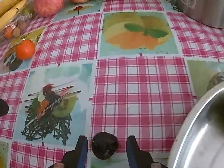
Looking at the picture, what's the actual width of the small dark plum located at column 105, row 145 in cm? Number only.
2.7
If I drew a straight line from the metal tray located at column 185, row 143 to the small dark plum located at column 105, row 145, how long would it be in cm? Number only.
7.4
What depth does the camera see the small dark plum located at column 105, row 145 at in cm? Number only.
13.0
